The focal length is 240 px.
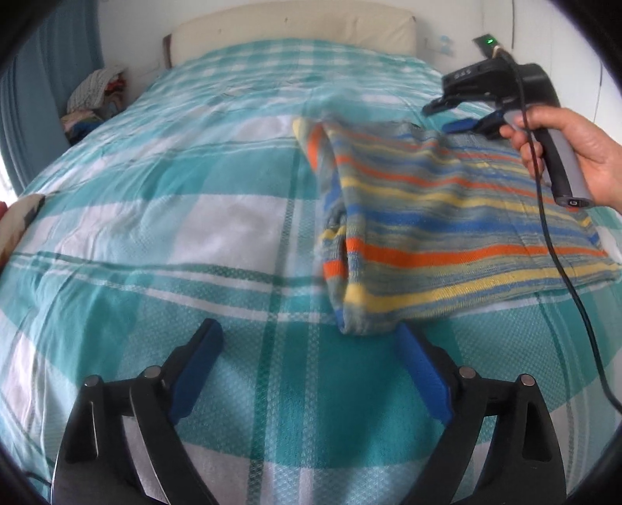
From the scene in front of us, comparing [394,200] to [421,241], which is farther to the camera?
[394,200]

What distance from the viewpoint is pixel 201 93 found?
0.614 metres

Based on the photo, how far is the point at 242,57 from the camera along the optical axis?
0.929 m

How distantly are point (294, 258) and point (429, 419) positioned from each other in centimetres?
10.8

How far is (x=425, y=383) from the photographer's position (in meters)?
0.070

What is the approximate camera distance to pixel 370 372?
3.60 inches

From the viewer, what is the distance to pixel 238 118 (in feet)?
1.006

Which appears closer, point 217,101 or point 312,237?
point 312,237

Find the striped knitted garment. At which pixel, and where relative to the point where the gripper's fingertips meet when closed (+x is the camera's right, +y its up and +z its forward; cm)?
(446, 241), offset (8.9, 4.5, 0.4)

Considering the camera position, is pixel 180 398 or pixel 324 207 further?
pixel 324 207

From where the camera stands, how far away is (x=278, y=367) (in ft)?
0.311

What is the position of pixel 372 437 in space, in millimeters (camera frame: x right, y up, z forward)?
(25, -72, 72)

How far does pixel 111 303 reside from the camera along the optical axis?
0.356ft

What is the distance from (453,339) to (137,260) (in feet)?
0.637

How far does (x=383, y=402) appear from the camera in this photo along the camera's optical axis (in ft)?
0.269

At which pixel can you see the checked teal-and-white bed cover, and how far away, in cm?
(163, 217), 16.2 cm

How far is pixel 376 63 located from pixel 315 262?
128.1 centimetres

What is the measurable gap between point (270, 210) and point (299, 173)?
5.0cm

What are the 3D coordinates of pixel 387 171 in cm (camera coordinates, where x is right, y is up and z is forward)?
(6.7, 7.2, 18.5)
